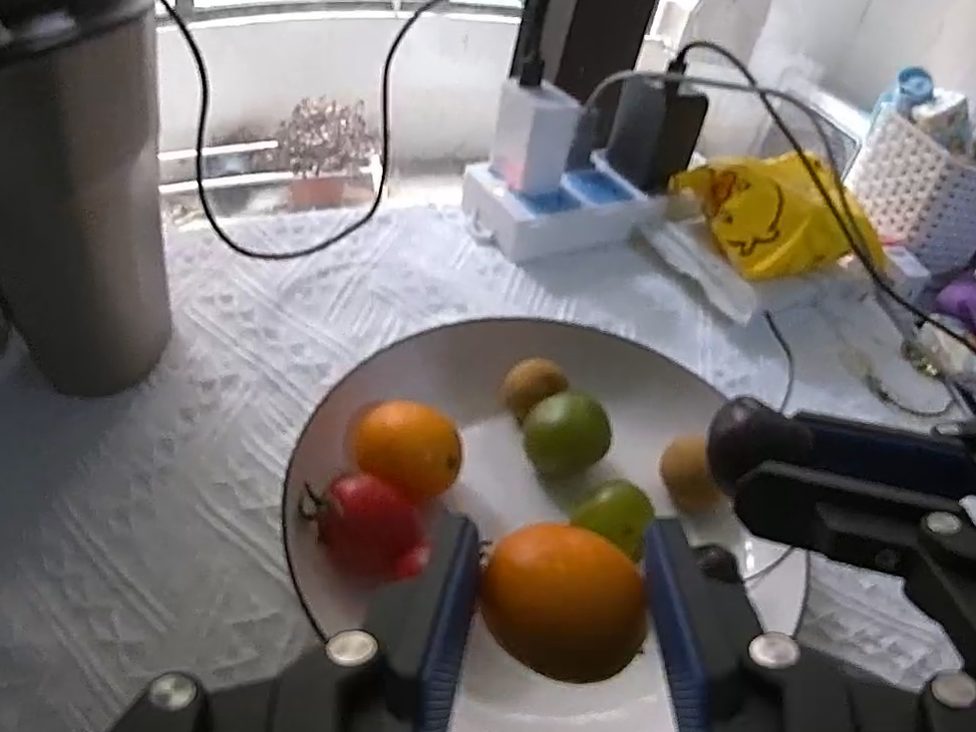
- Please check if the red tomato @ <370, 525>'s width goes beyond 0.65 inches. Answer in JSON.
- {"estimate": true}
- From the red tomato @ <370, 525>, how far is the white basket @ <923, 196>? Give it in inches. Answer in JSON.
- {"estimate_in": 16.2}
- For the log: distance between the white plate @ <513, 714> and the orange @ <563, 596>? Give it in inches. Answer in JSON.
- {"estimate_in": 3.0}
